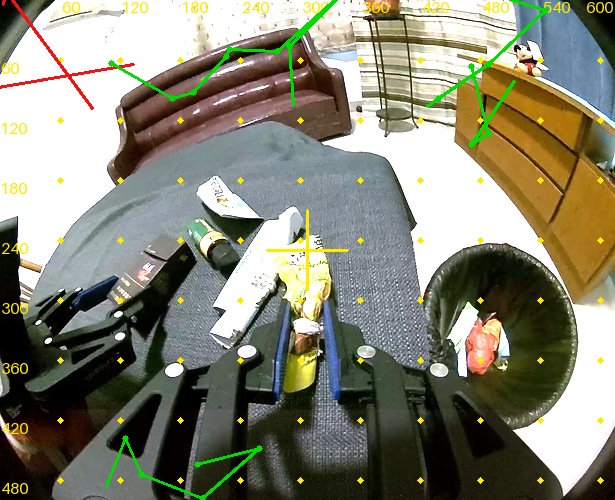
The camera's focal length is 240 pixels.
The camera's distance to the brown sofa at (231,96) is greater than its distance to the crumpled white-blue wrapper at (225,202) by 133 centimetres.
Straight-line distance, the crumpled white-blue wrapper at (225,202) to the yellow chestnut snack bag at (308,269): 13 centimetres.
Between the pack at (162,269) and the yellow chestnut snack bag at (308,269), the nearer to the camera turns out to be the yellow chestnut snack bag.
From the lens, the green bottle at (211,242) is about 17 centimetres away.
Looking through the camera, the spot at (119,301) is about 15 centimetres away.
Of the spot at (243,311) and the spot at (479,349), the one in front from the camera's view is the spot at (243,311).
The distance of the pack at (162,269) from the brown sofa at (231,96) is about 191 centimetres.
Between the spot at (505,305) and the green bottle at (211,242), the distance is 41 centimetres.
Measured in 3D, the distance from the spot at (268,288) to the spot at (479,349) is 30 centimetres.
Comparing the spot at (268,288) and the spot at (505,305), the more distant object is the spot at (505,305).
